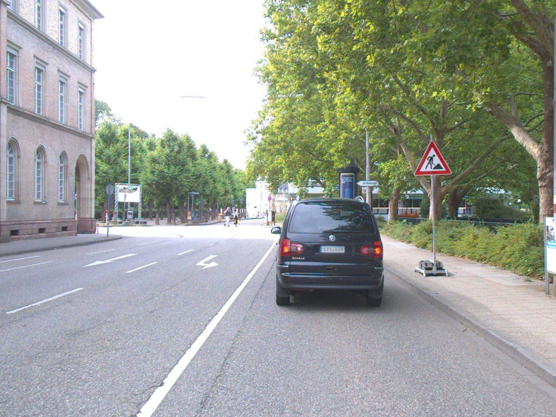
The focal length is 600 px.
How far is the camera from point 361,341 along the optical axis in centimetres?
706

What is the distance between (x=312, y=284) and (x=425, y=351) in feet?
8.03

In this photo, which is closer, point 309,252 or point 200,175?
point 309,252

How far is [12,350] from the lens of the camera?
6528 mm

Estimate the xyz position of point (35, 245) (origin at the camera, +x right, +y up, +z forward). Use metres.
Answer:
(-10.29, -1.51, 26.29)

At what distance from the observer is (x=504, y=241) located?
14122mm

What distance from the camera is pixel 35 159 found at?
103 feet

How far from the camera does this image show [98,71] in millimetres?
40310

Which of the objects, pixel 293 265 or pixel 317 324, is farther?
pixel 293 265

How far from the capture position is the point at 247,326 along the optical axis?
8044 mm

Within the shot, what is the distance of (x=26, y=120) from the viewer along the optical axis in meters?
30.1

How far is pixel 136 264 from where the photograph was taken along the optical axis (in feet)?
56.2

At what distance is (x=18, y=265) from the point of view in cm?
1657

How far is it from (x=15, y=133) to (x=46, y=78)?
15.7 feet

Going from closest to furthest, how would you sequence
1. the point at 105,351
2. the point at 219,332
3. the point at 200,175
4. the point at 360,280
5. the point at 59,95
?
1. the point at 105,351
2. the point at 219,332
3. the point at 360,280
4. the point at 59,95
5. the point at 200,175

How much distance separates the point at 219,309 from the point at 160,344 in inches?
99.1

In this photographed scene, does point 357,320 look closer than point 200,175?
Yes

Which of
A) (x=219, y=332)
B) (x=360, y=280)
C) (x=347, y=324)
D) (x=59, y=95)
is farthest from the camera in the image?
(x=59, y=95)

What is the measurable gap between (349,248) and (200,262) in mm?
9432

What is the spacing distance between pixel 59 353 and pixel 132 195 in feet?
185

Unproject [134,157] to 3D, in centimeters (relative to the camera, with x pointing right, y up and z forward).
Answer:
(-1711, 586, 7322)

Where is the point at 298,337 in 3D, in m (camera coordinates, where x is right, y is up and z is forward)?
(0.25, -1.49, 7.30)

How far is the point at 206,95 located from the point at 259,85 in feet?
56.6
